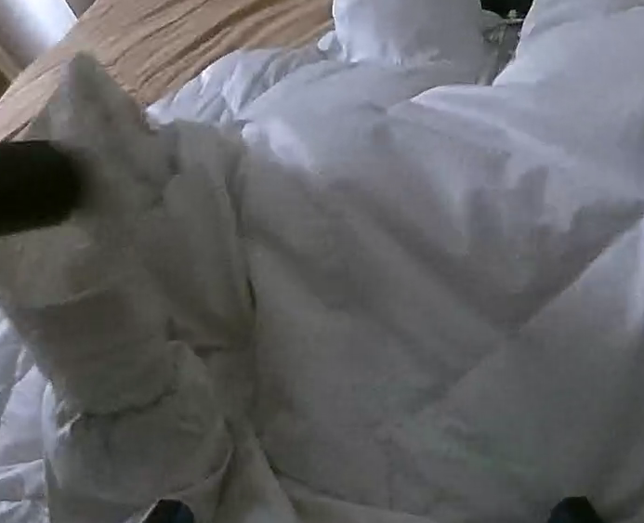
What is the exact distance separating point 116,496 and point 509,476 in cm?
9.0

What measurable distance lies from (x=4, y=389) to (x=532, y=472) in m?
0.195

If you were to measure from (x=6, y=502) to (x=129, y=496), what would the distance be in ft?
0.247

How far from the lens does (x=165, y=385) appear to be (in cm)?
12.9

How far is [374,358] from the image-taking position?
130 millimetres

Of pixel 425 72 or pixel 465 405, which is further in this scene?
pixel 425 72

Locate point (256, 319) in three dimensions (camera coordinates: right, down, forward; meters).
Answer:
(-0.017, 0.015, 0.147)

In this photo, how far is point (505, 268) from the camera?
0.422ft

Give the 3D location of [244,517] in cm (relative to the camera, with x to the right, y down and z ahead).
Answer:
(-1.7, 5.5, 11.5)

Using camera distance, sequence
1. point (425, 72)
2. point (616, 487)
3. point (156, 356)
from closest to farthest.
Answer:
point (616, 487), point (156, 356), point (425, 72)

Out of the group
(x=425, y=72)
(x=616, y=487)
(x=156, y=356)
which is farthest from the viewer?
(x=425, y=72)

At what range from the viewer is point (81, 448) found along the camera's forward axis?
12.6cm

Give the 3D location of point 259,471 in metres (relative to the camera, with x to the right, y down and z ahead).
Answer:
(-0.014, 0.046, 0.122)

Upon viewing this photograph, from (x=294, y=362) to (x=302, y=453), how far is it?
0.87 inches

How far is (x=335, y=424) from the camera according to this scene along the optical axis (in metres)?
0.125

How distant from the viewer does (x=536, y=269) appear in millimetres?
127

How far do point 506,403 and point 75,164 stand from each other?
0.108 metres

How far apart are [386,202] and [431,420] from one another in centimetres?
5.7

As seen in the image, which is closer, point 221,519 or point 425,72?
point 221,519

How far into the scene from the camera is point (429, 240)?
138mm

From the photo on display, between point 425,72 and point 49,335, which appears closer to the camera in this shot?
point 49,335

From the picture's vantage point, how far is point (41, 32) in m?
1.525

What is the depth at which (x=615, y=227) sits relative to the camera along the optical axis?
0.411 feet
